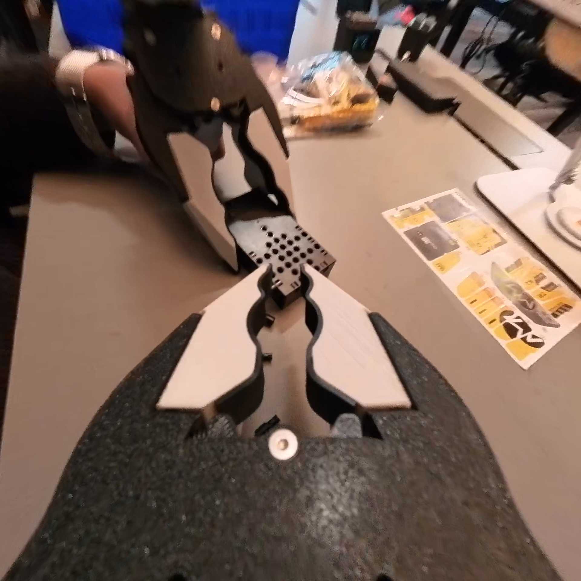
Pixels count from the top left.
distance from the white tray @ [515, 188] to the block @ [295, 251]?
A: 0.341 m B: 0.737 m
A: 0.341 m
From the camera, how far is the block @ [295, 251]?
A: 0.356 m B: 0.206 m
B: 0.206 m
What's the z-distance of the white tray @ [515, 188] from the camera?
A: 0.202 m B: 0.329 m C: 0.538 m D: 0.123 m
B: 0.329 m
